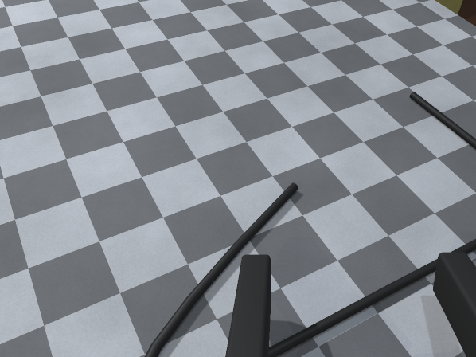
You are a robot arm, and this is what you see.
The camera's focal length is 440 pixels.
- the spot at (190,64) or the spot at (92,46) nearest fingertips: The spot at (190,64)
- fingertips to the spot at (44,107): 19.1 centimeters
